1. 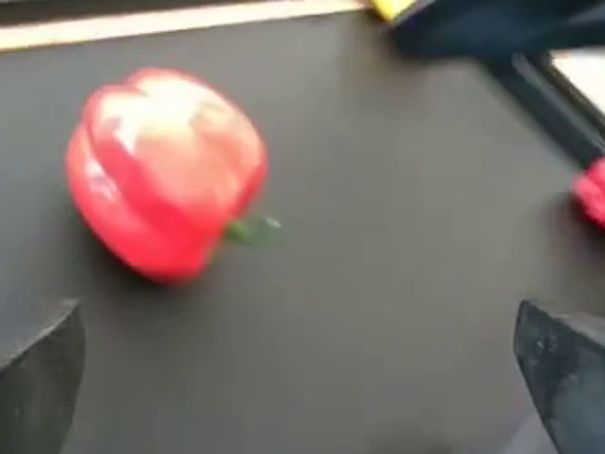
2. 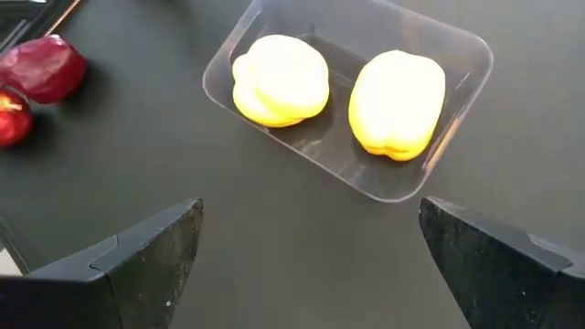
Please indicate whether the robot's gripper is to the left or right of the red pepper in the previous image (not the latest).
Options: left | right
right
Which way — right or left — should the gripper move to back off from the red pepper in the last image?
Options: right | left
right
